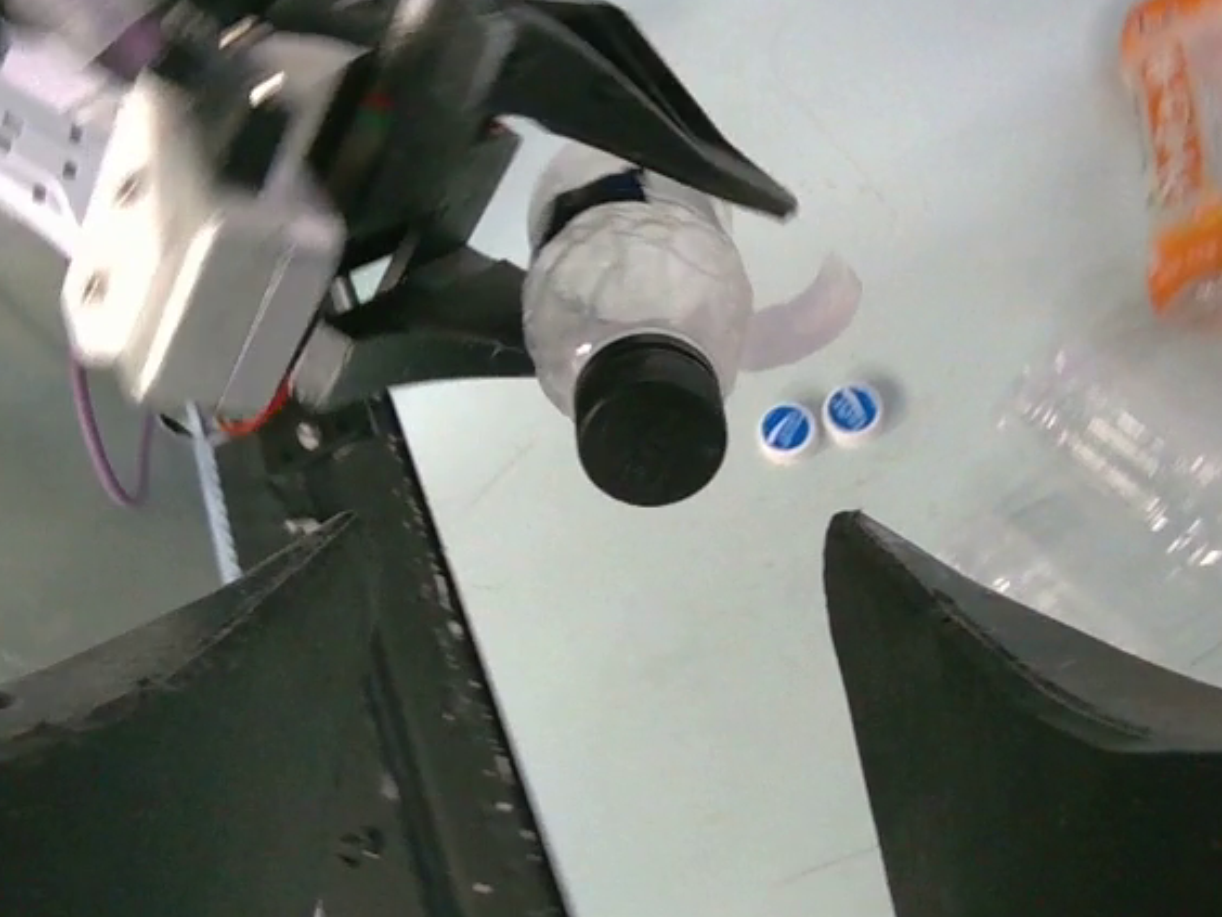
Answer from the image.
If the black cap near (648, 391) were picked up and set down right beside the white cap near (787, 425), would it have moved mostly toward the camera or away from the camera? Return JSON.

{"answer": "away from the camera"}

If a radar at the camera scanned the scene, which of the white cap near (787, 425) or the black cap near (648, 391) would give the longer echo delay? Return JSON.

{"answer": "the white cap"}

